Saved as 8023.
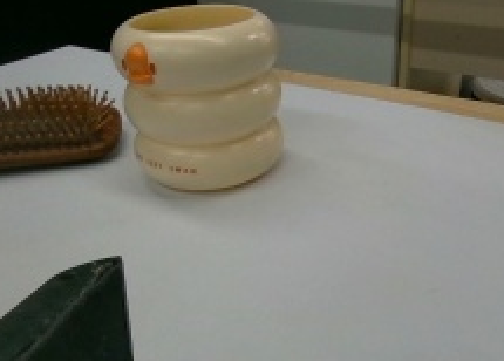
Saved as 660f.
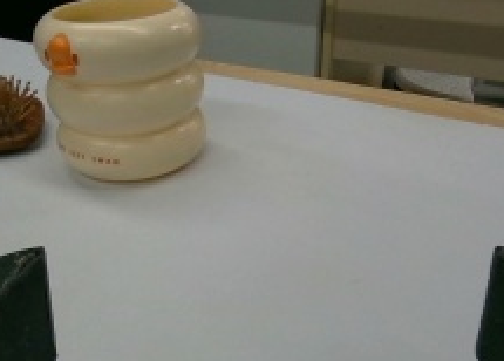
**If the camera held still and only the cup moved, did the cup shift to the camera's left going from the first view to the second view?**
yes

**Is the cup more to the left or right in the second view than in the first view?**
left

